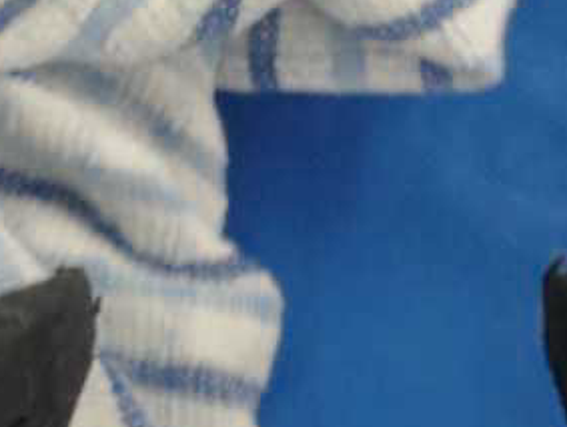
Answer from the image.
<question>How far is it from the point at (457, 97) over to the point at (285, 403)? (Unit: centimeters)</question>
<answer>about 6 cm</answer>
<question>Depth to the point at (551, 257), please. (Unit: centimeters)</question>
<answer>about 22 cm</answer>
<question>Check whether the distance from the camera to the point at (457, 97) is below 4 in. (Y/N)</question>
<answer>N</answer>
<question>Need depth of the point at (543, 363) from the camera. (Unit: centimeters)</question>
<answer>about 22 cm</answer>
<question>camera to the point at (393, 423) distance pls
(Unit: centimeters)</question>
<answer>about 22 cm</answer>
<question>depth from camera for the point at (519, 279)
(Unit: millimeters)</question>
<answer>about 220 mm</answer>
